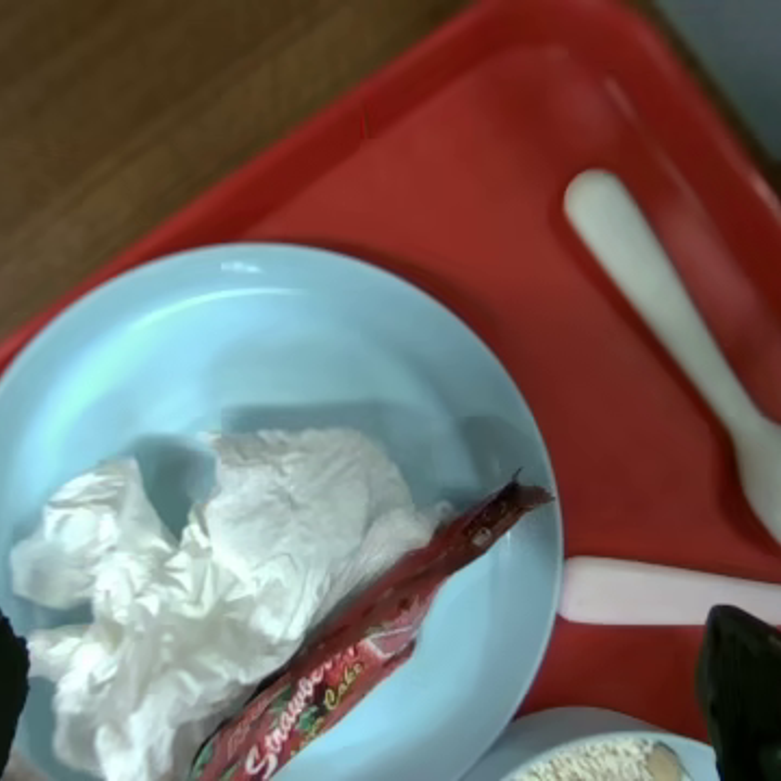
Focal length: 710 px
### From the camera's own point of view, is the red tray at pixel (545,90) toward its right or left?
right

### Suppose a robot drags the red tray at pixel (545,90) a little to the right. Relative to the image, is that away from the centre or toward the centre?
away from the centre

